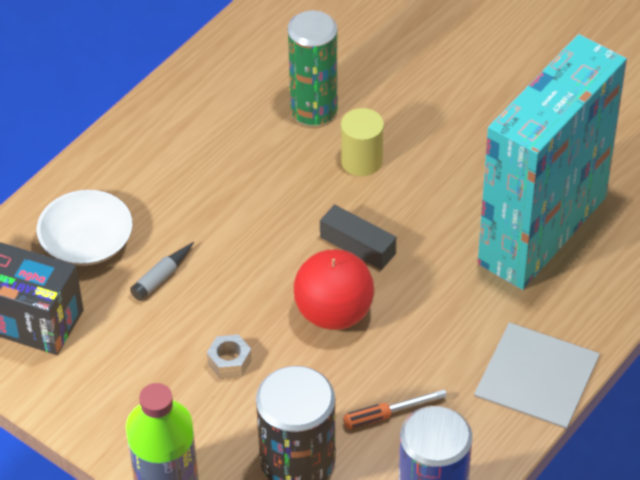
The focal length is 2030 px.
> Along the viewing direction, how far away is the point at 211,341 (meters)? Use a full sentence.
The camera sees the point at 211,341 at a depth of 2.07 metres.
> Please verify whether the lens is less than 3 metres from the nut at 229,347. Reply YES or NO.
YES
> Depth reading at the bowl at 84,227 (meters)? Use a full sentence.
Seen from the camera, the bowl at 84,227 lies at a depth of 2.16 metres.
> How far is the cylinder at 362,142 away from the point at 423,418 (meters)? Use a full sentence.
The estimated distance from the point at 423,418 to the cylinder at 362,142 is 0.41 metres.
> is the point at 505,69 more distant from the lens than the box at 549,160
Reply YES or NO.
YES
